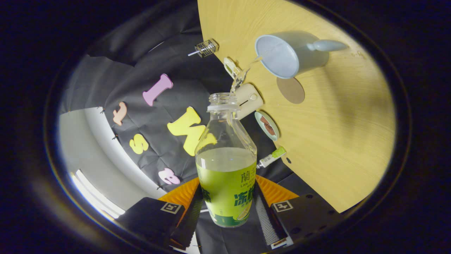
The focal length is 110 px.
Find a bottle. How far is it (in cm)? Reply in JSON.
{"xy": [226, 149], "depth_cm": 9.7}
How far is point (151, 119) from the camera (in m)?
0.802
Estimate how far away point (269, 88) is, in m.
0.413
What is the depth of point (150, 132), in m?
0.840
